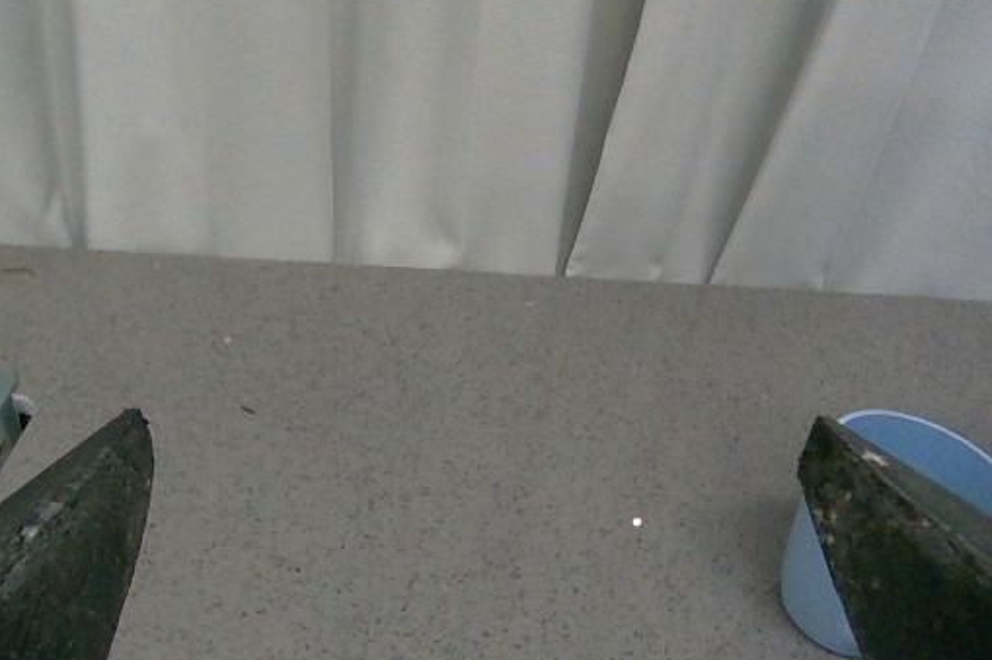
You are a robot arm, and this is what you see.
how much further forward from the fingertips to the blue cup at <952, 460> About 0.20 m, forward only.
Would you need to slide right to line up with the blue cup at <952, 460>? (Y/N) Y
